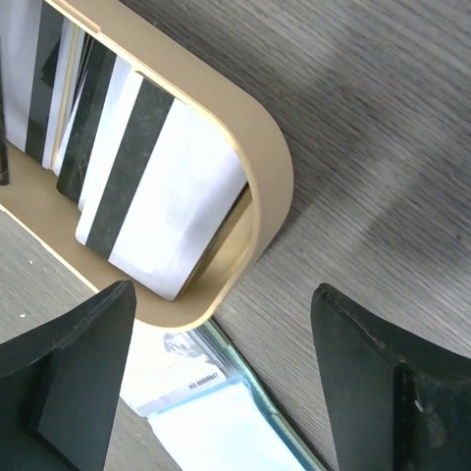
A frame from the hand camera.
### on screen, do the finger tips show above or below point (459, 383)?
above

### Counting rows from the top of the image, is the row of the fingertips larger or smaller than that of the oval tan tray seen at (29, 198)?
larger

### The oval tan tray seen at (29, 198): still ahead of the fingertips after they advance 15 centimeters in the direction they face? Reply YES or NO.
NO

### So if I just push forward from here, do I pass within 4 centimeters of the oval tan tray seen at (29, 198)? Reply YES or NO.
NO

